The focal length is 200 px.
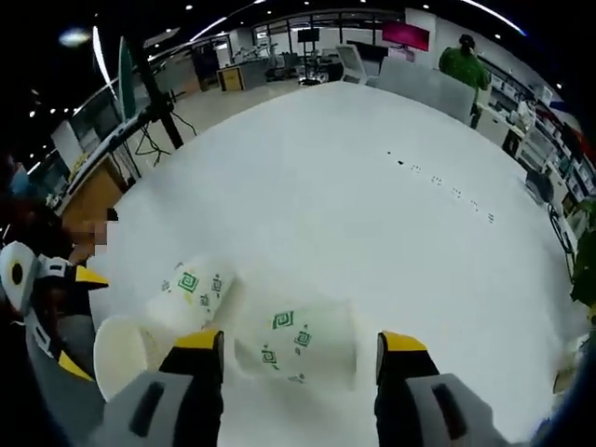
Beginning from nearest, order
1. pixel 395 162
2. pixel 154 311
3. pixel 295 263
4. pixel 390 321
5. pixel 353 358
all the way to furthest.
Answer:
pixel 353 358 < pixel 154 311 < pixel 390 321 < pixel 295 263 < pixel 395 162

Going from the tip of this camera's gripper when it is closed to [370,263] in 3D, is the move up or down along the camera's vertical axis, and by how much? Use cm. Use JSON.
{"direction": "up", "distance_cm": 2.9}

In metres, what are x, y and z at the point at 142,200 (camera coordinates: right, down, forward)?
(-0.339, -0.083, 0.320)

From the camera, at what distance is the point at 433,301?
170 mm

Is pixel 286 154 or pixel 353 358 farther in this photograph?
pixel 286 154

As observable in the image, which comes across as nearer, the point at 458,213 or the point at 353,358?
the point at 353,358

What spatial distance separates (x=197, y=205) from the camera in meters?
0.28

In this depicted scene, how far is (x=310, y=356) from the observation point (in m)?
0.11

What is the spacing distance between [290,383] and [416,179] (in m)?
0.34

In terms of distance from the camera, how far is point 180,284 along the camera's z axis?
143 mm

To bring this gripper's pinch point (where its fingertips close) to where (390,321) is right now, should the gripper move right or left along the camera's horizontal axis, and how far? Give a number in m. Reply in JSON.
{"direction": "right", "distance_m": 0.080}

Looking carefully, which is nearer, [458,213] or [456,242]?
[456,242]

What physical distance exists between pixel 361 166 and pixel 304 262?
19.9 cm

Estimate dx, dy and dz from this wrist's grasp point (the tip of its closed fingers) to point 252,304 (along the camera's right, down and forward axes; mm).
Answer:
(-59, 13, 62)

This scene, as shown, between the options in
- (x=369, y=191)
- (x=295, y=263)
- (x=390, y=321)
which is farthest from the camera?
(x=369, y=191)

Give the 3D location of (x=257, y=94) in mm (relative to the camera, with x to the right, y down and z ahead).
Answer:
(-800, -2777, 2954)

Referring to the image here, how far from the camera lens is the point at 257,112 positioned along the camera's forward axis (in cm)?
49.8

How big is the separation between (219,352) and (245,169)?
1.003 feet

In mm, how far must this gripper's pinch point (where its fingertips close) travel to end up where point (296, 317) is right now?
13

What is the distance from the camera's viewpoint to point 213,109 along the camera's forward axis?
2.76 meters

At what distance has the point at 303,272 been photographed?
207 mm

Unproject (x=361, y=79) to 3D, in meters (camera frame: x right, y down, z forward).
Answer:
(0.566, -1.441, 1.266)

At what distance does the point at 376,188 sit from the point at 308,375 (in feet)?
0.84

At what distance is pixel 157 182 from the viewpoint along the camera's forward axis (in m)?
0.35

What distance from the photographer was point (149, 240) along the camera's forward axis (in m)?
0.25

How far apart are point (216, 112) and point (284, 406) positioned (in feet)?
12.07

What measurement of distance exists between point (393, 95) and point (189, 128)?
3.13 meters
